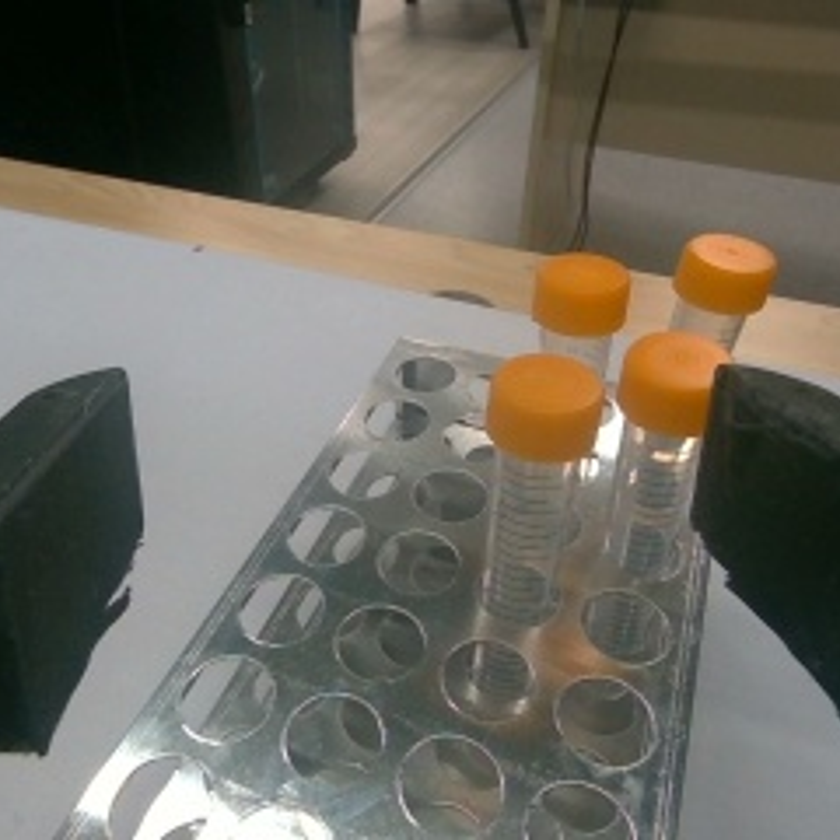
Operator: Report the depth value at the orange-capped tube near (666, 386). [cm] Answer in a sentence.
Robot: The z-distance from the camera to the orange-capped tube near (666, 386) is 14.1 cm.
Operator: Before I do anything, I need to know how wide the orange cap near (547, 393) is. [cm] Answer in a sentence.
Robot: The orange cap near (547, 393) is roughly 2.0 cm across.
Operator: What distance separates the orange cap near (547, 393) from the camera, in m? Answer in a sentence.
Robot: The depth of the orange cap near (547, 393) is 0.137 m.
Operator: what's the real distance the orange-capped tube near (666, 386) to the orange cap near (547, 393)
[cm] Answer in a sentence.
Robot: The estimated distance from the orange cap near (547, 393) to the orange-capped tube near (666, 386) is 2.3 cm.
